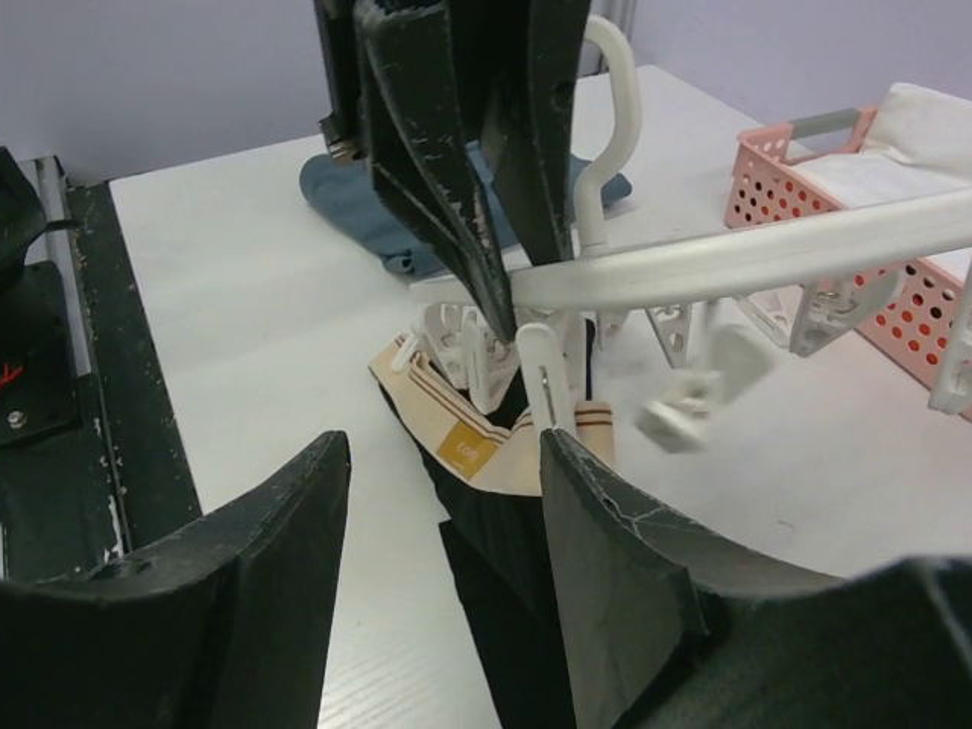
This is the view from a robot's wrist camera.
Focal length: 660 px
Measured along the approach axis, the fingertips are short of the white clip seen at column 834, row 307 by 3.2 inches.
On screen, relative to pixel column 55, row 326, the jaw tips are lower.
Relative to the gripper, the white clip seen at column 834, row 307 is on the right.
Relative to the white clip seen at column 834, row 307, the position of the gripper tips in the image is lower.
